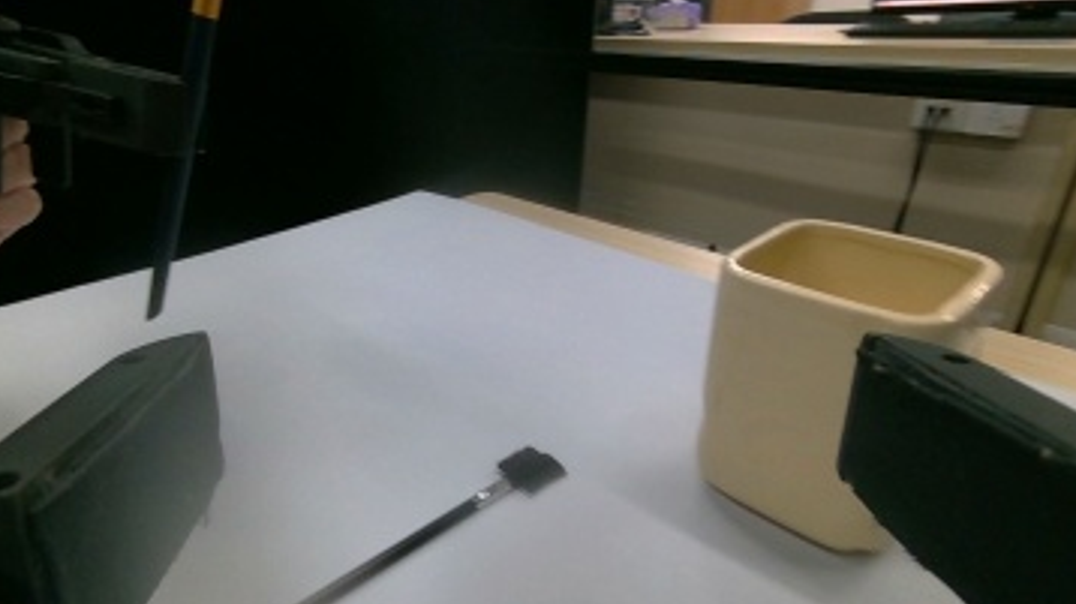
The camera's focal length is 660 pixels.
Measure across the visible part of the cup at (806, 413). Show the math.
Real size: about 13.0 cm
Endpoints: (768, 515), (877, 231)
Size in the image = sqrt((877 - 768)^2 + (515 - 231)^2) = 304 px
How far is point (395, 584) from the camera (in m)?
0.26
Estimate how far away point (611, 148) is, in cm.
178.7
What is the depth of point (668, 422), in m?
0.35
